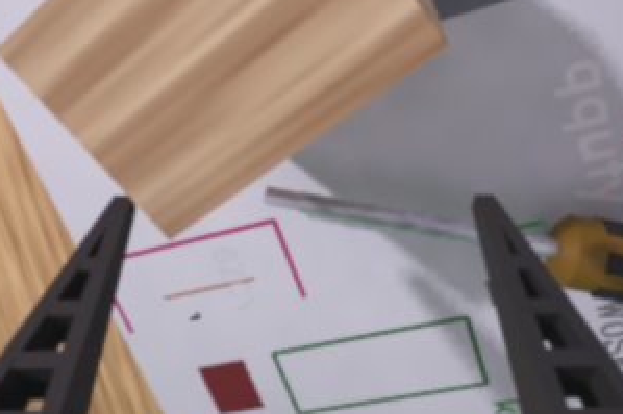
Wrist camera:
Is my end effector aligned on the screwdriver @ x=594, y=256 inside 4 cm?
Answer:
no
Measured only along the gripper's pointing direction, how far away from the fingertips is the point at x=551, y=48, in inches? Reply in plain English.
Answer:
Along the gripper's pointing direction, the point at x=551, y=48 lies ahead of the fingertips by 1.9 in.
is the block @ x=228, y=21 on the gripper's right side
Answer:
no
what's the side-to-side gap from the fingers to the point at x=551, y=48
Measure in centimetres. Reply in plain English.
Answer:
The side-to-side move that centers the gripper on the point at x=551, y=48 is 6.3 cm right.
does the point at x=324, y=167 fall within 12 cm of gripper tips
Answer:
yes
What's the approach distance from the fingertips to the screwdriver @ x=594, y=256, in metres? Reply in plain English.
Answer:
In the pointing direction, the distance still to close between the jaws and the screwdriver @ x=594, y=256 is 0.013 m.
